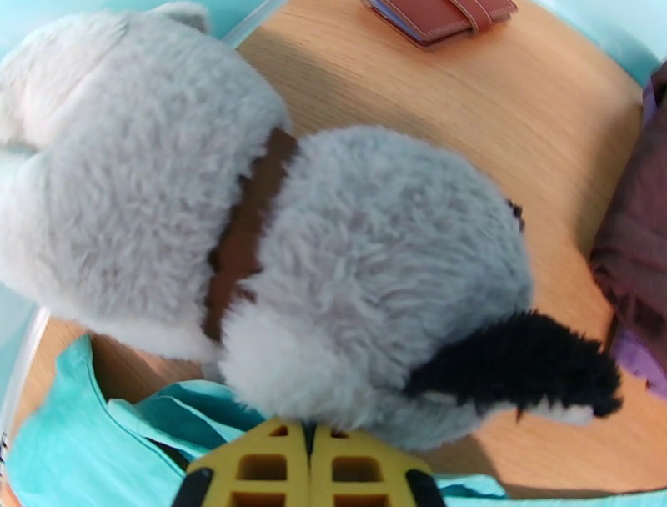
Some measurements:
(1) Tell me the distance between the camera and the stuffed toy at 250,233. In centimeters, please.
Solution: The range from the camera to the stuffed toy at 250,233 is 8.0 cm.
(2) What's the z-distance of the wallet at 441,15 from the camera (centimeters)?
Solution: The z-distance from the camera to the wallet at 441,15 is 17.8 cm.
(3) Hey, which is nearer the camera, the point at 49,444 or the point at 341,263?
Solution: Of the point at 49,444 and the point at 341,263, the shallower in depth is the point at 341,263.
